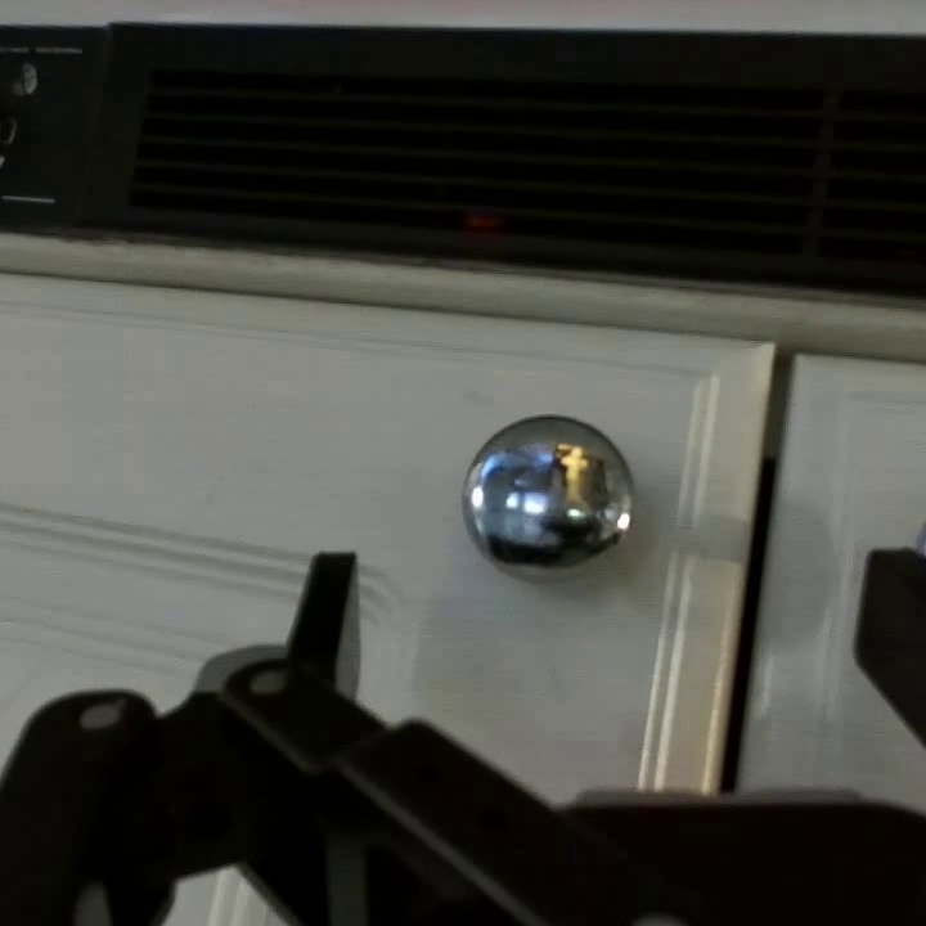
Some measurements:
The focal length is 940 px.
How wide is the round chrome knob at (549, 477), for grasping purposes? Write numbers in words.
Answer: thirty-two millimetres
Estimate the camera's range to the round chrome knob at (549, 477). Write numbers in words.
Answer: one hundred eighty millimetres
